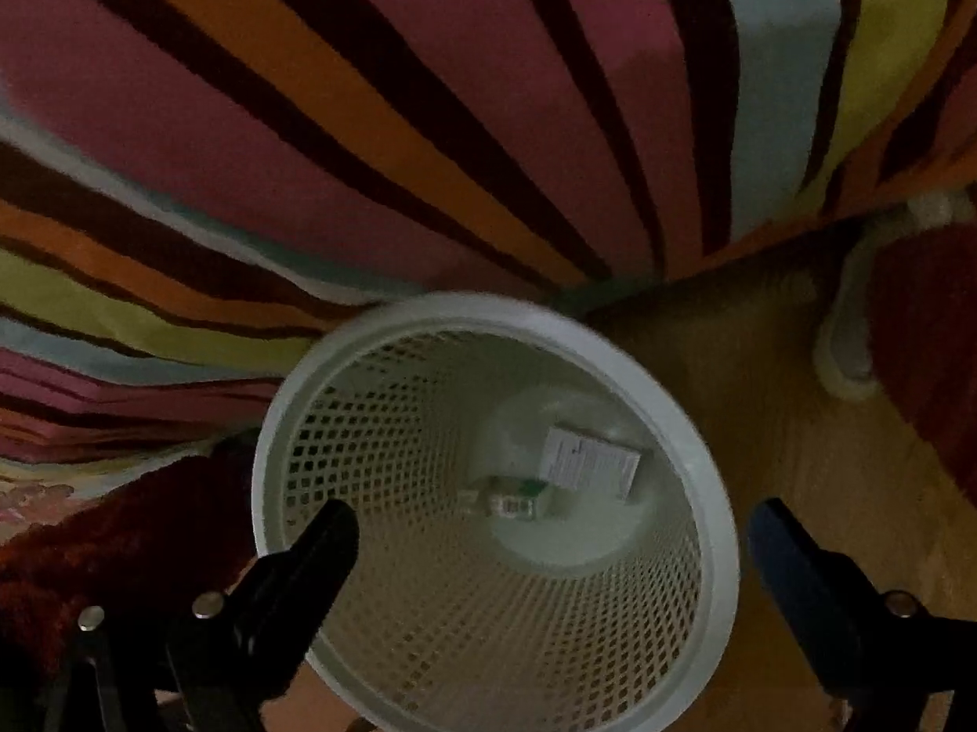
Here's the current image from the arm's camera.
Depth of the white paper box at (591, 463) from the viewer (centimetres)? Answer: 39.2 cm
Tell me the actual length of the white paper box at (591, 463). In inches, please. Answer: 3.2 in
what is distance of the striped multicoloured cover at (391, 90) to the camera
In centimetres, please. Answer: 8.8 cm
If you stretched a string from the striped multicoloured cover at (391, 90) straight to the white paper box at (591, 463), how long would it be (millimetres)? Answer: 341 mm
